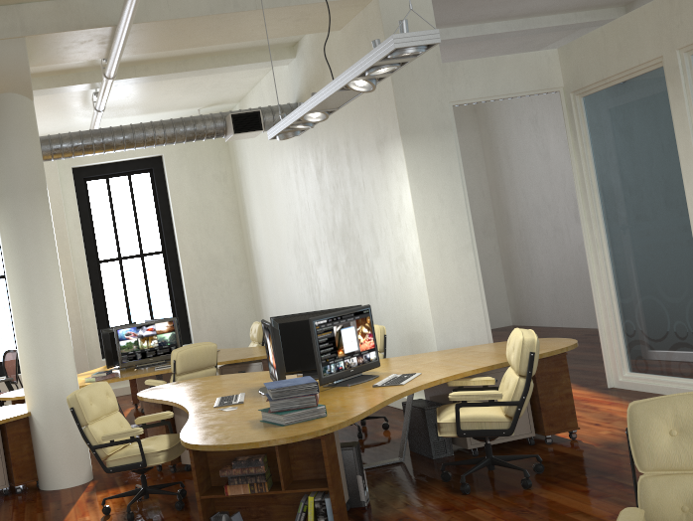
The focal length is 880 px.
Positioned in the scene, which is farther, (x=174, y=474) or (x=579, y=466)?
(x=174, y=474)

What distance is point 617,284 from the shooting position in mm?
9241

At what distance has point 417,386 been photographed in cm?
627

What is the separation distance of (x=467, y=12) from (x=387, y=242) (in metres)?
3.60

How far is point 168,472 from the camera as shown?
26.0 ft

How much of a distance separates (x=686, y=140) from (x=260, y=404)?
4239 mm

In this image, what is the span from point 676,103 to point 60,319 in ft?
18.5

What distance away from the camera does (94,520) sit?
6534 millimetres

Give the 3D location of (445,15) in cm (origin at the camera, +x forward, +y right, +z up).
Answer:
(1131, 117, 301)

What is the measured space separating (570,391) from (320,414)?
2.62 meters

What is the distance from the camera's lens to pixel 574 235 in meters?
14.7

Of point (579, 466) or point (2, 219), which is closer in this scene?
point (579, 466)

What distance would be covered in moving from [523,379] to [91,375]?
5.58m

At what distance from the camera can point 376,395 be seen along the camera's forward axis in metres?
6.12

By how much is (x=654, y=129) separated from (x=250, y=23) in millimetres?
3804

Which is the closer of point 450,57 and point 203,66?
point 203,66

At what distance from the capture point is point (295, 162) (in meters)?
11.9

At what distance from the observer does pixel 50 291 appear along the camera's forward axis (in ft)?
25.8

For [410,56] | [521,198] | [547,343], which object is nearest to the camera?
[410,56]

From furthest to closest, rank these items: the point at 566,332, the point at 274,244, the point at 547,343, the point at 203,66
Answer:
1. the point at 566,332
2. the point at 274,244
3. the point at 203,66
4. the point at 547,343

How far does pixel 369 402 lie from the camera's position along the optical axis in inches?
231

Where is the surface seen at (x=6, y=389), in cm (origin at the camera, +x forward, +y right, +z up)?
(1376, -555, -213)

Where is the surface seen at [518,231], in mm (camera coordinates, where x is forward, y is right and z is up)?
(16185, 2912, 505)
